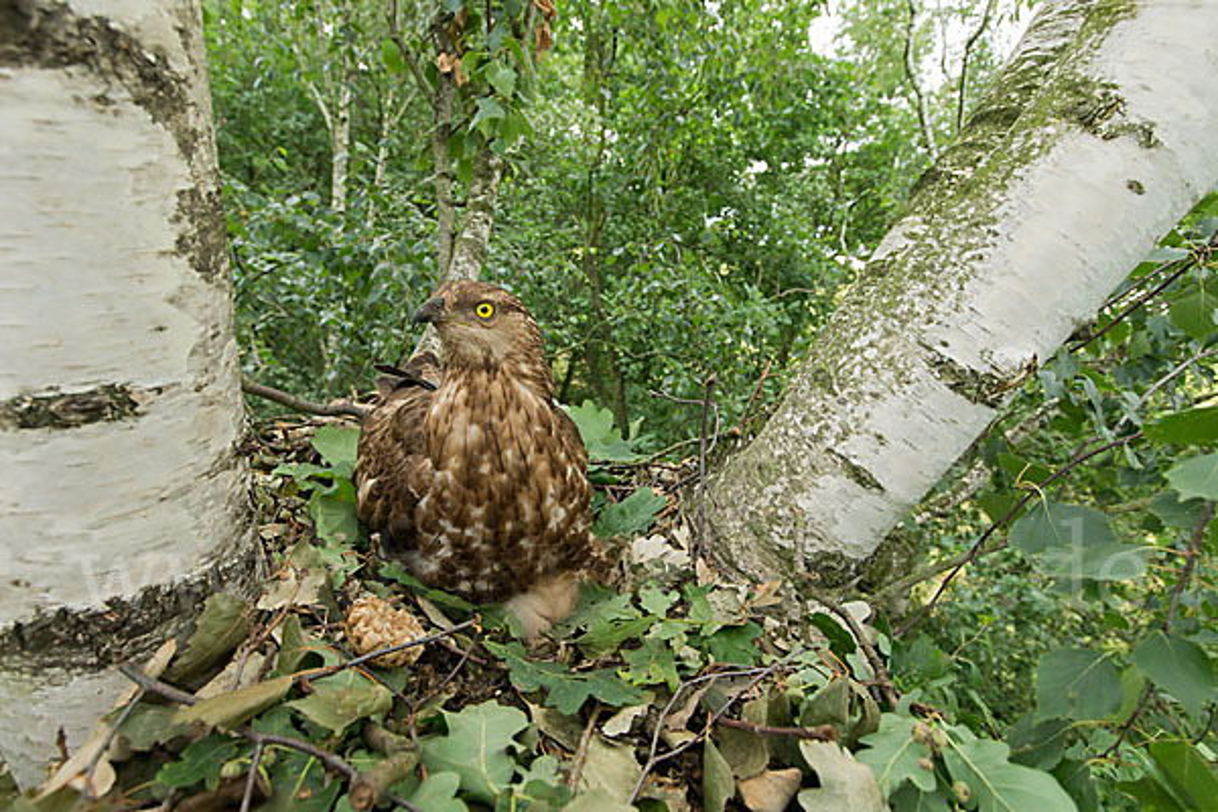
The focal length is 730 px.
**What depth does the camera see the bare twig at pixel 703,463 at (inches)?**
29.4 inches

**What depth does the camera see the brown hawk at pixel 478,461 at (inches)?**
28.9 inches

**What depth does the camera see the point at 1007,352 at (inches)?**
23.3 inches

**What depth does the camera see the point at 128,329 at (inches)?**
16.5 inches

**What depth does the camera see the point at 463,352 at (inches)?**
30.5 inches

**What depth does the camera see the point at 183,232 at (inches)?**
17.2 inches

